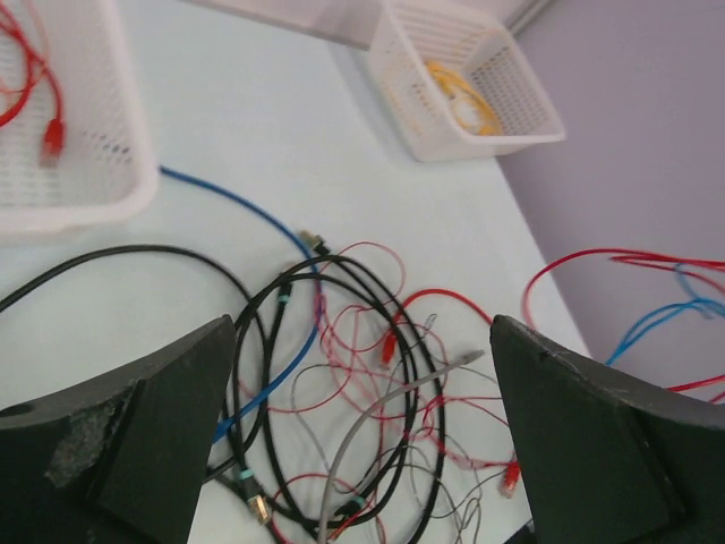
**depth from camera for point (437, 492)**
444 millimetres

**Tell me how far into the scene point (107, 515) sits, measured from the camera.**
77 millimetres

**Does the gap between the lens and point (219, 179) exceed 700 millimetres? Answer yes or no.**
no

